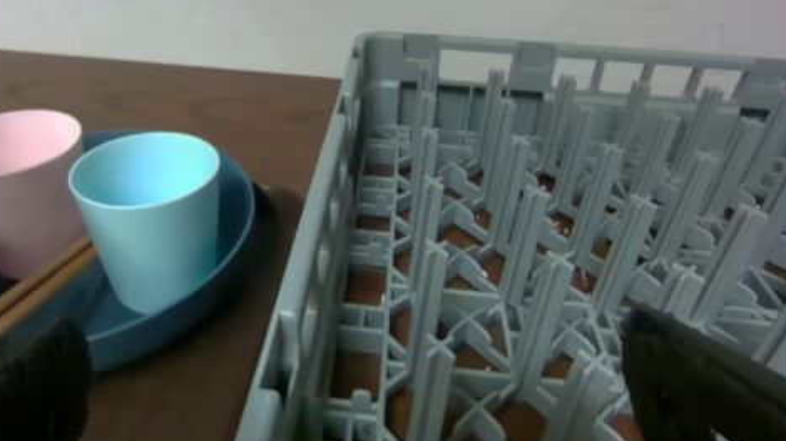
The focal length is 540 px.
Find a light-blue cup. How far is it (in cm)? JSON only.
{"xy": [142, 181], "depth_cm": 31.4}
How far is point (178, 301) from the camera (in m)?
0.266
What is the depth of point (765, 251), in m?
0.338
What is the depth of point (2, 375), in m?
0.073
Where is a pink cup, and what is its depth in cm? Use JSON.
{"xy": [20, 177], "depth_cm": 28.0}
